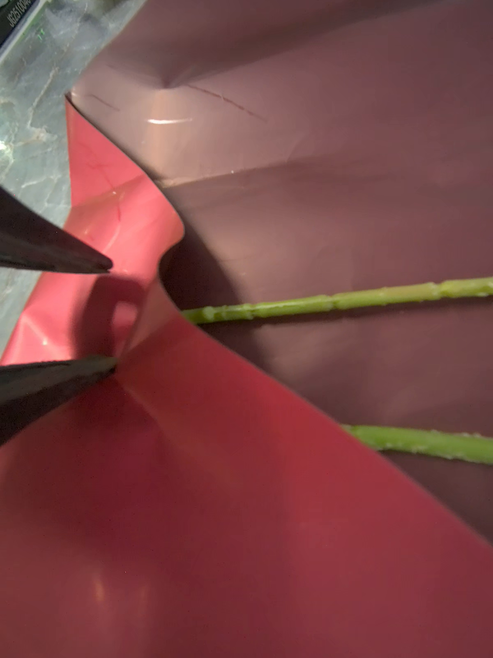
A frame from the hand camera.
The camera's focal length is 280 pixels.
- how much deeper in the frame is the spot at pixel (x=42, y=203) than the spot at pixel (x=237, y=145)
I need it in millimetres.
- About 22mm.
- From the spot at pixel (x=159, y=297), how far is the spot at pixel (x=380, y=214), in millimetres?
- About 75mm.
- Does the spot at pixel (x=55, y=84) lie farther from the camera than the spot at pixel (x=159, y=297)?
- Yes.
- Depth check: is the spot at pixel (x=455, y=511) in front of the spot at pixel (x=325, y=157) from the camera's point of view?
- Yes.
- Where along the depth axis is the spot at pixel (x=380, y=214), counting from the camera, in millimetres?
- About 89mm.
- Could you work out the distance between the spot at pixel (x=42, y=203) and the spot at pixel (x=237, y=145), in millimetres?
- About 96mm.
